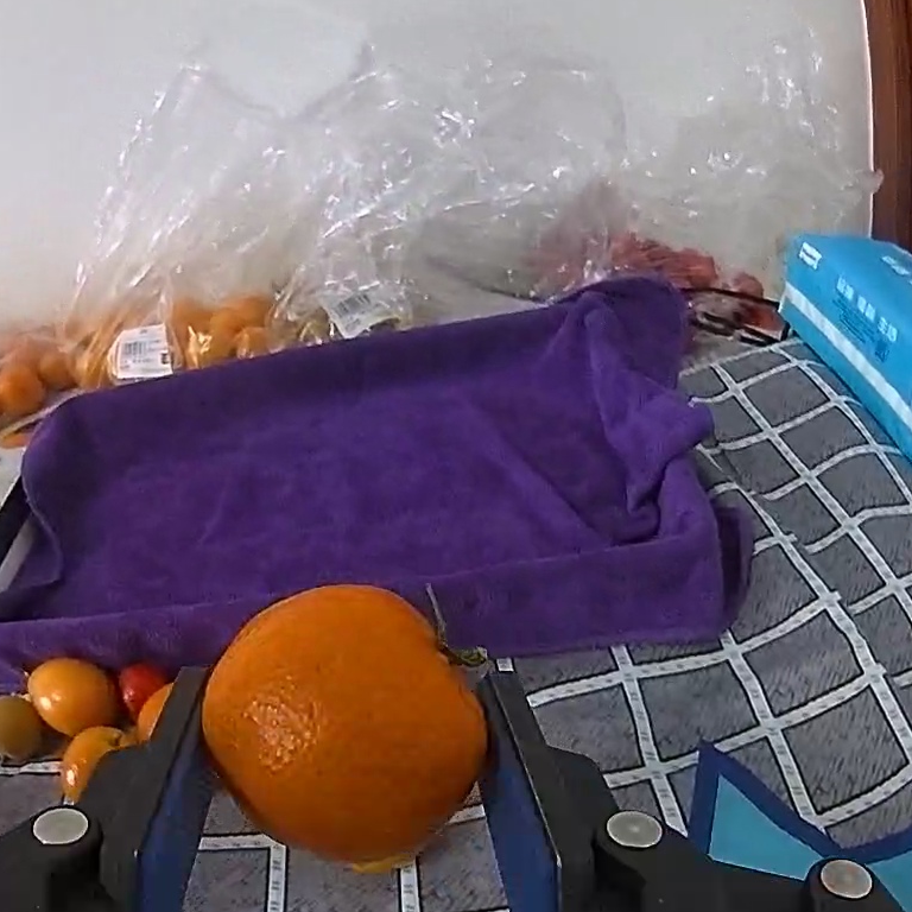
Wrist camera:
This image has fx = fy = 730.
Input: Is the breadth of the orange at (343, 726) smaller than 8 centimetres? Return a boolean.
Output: True
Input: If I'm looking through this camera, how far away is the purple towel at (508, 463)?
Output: 33.5 centimetres
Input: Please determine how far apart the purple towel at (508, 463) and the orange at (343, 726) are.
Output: 25.9 centimetres
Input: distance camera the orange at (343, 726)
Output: 9.2 centimetres
